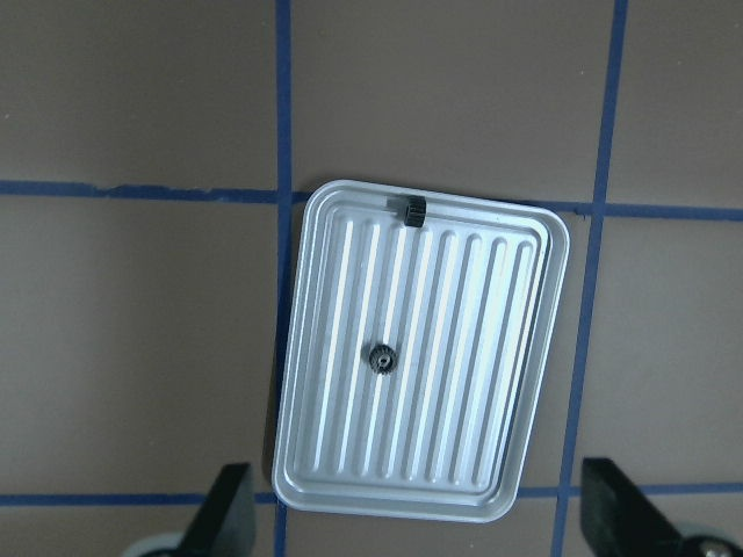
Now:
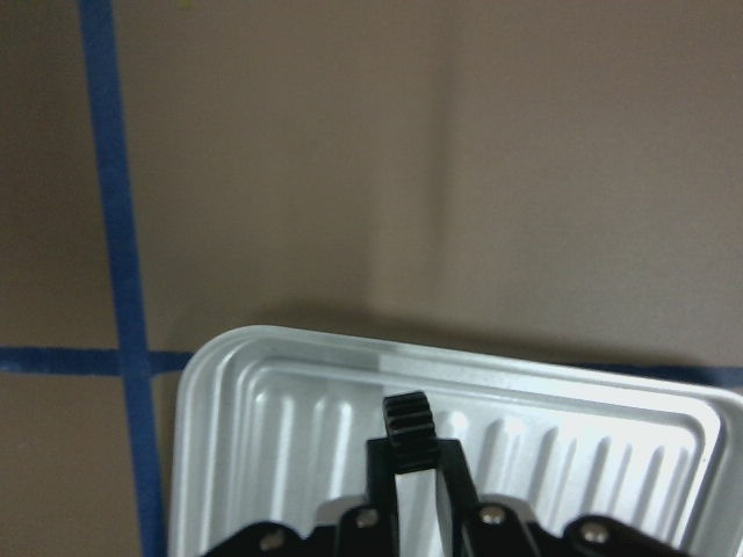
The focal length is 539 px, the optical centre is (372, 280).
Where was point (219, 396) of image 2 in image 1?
[322, 214]
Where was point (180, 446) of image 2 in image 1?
[302, 239]
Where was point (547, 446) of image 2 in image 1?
[469, 243]
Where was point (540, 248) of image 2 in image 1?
[466, 149]
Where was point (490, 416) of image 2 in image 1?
[442, 229]
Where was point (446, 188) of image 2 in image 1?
[426, 121]
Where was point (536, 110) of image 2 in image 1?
[464, 89]
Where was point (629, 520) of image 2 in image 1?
[508, 282]
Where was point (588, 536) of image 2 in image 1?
on the gripper
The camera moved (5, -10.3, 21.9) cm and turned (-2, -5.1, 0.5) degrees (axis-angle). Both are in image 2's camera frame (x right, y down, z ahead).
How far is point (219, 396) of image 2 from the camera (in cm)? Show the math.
Match in image 1: (322, 214)
Lens distortion: small
With the camera's turn undone = (322, 214) rotated by (2, 5.1, -0.5) degrees = (369, 195)
Parallax in y = 195 - 396 = -201 px
Pixels from centre = 195 - 280 = -85 px
Depth = (focal length * move down - pixels from centre * move ahead) / parallax = (539 * (-10.3) - (-85) * 21.9) / (-201) = (-5551.7 - (-1861.5)) / (-201) = -3690.2 / (-201) = 18.4 cm
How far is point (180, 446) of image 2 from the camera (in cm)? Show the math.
Match in image 1: (302, 239)
Lens distortion: small
With the camera's turn undone = (302, 239) rotated by (2, 5.1, -0.5) degrees = (350, 221)
Parallax in y = 221 - 446 = -225 px
Pixels from centre = 221 - 280 = -59 px
Depth = (focal length * move down - pixels from centre * move ahead) / parallax = (539 * (-10.3) - (-59) * 21.9) / (-225) = (-5551.7 - (-1292.1)) / (-225) = -4259.6 / (-225) = 18.9 cm
